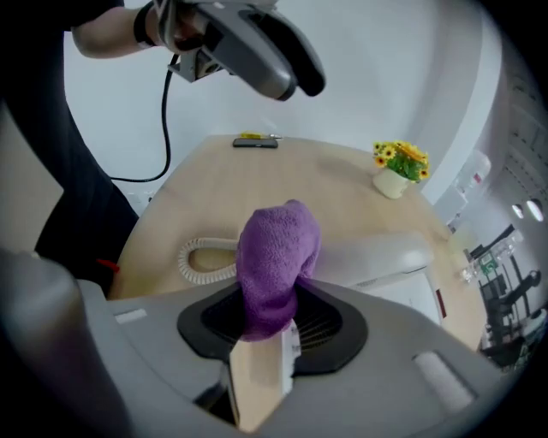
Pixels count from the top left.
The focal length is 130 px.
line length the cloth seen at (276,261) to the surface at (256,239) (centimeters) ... 2
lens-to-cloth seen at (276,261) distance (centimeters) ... 9
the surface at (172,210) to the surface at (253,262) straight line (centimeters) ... 23
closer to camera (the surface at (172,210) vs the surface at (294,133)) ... surface at (172,210)
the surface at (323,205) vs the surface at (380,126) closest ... surface at (323,205)
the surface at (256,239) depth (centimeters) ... 9
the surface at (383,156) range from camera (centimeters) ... 26
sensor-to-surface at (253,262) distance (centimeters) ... 9
